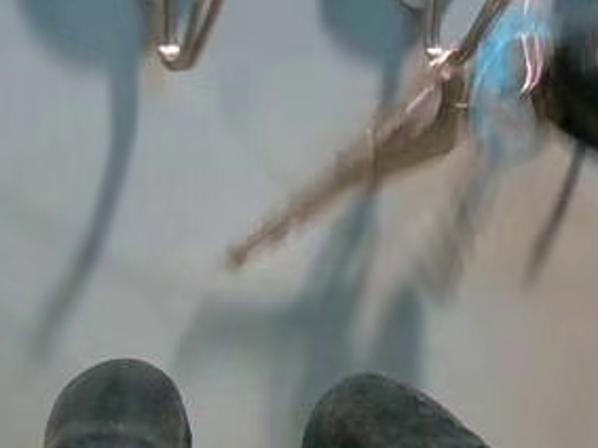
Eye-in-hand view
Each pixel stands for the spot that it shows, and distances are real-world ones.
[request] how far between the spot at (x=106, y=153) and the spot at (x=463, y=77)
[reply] They're about 7.9 cm apart.
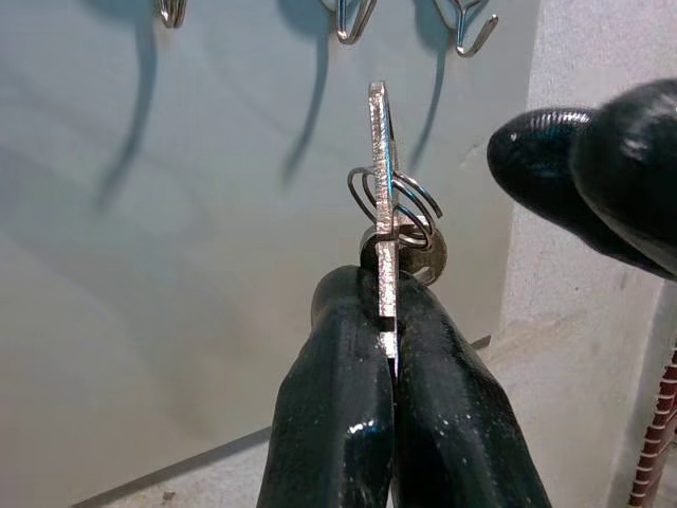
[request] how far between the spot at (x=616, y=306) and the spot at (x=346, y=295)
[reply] They're about 38.5 cm apart.
